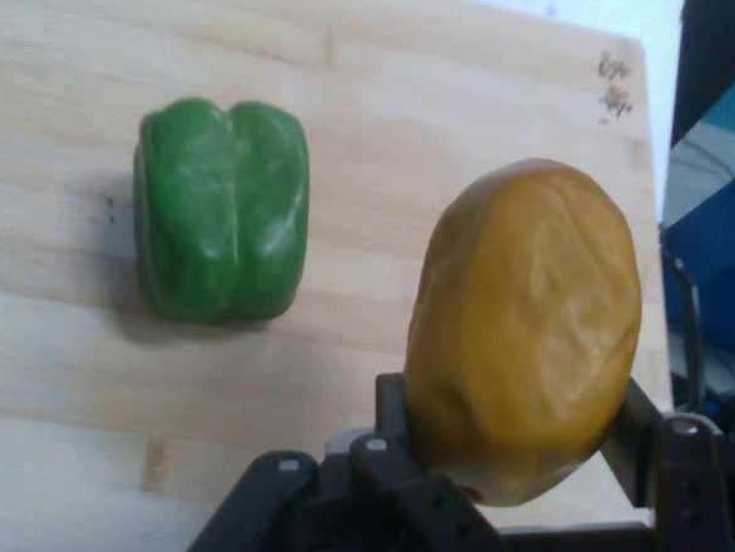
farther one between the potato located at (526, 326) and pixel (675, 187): pixel (675, 187)
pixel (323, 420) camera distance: 30.0 cm
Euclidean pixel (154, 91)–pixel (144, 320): 11.0 cm
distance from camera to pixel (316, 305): 31.9 cm
